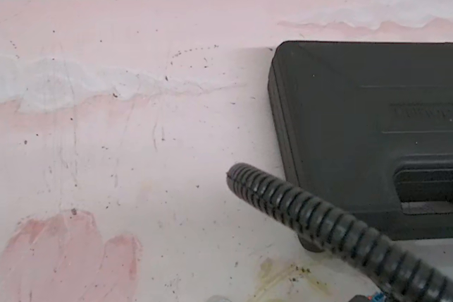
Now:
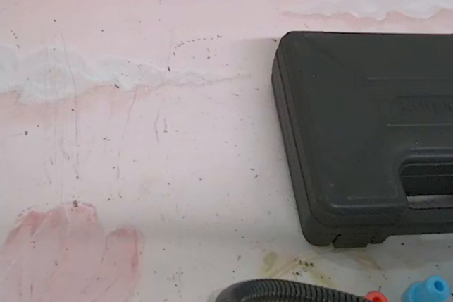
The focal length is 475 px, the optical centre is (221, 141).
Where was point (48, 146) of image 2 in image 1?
[47, 155]
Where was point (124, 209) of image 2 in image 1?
[122, 217]
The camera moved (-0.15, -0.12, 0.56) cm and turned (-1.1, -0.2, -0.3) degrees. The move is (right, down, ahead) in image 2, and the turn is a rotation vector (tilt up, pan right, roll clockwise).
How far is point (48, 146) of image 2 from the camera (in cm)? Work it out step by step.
Same point in image 1: (47, 155)
Lens distortion: small
Corrected for the turn = (47, 155) rotated by (1.1, 0.2, 0.3) degrees = (49, 145)
Parallax in x = 49 - 48 = 1 px, too small to triangulate
Estimated depth ≈ 42.4 cm
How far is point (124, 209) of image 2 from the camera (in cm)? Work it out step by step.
Same point in image 1: (122, 217)
Lens distortion: small, but non-square pixels can throw off triangulation
Estimated depth ≈ 39.6 cm
